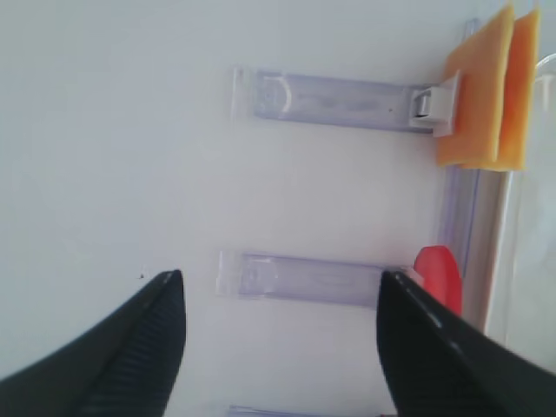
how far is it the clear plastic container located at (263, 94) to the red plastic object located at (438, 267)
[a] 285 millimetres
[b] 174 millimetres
[b]
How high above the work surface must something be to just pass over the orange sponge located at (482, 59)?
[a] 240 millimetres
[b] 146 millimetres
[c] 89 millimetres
[c]
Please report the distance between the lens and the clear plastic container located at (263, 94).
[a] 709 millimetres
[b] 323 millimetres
[b]
